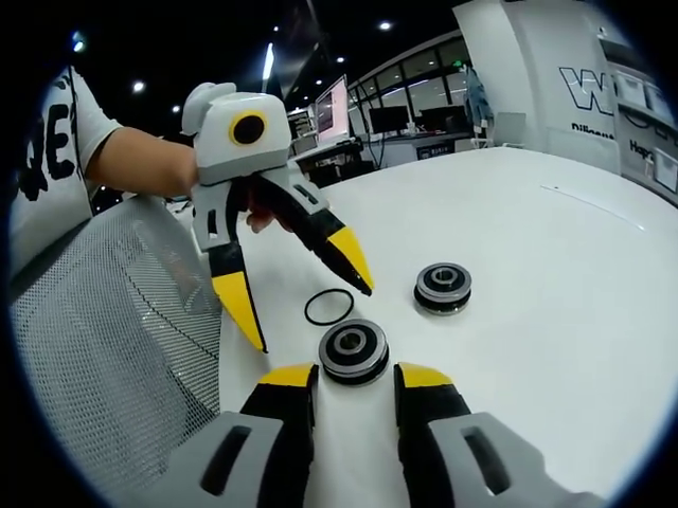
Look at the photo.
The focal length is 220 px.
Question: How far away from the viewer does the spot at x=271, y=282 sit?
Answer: It's roughly 25.0 cm from the lens.

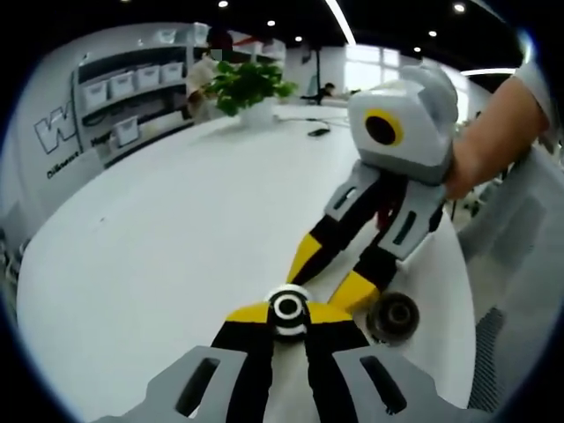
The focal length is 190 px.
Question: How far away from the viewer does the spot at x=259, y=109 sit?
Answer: It's roughly 64.2 cm from the lens.

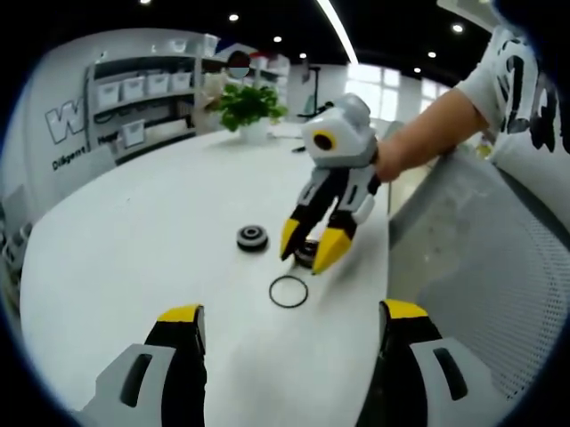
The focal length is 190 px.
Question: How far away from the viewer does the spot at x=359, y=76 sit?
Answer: It's roughly 382.9 cm from the lens.

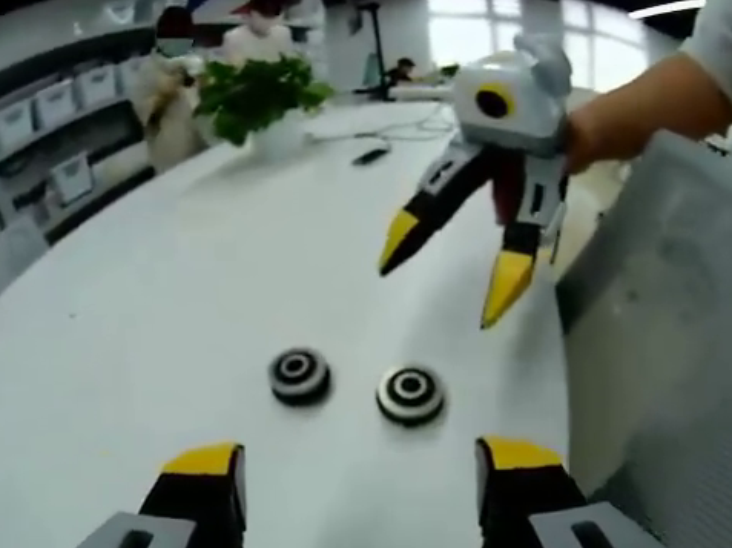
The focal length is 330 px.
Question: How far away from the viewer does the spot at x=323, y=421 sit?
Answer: It's roughly 20.1 cm from the lens.

